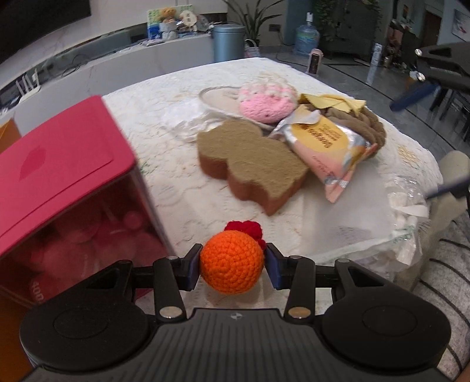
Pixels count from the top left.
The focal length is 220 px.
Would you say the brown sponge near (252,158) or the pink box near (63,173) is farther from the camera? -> The brown sponge
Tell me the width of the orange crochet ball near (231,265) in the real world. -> 3.8 centimetres
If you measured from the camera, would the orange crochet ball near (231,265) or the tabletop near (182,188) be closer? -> The orange crochet ball
